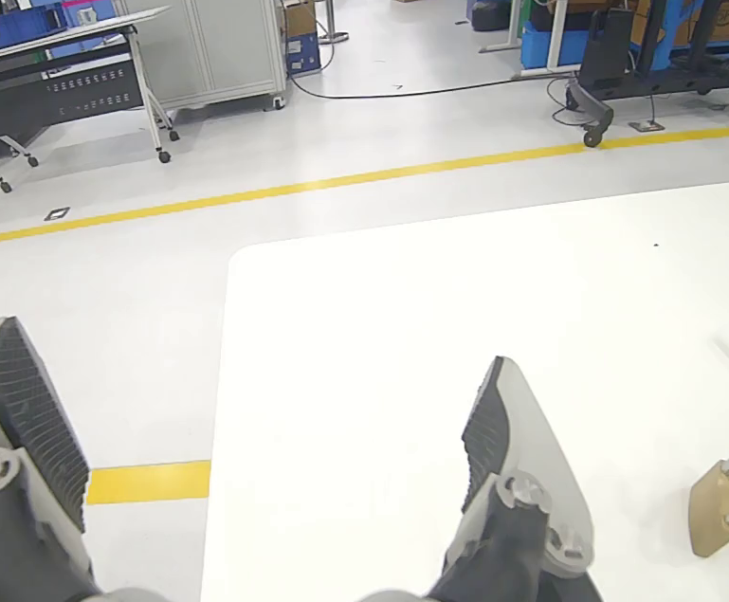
I need to know which of point <698, 147> and point <454, 53> is farther from the camera. point <454, 53>
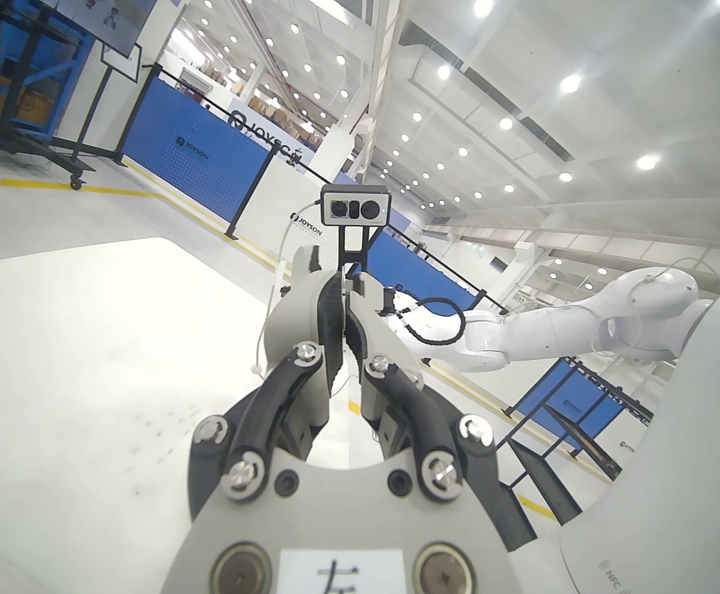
I need to know which of point <616, 133> and point <297, 124> is farther from the camera. point <297, 124>
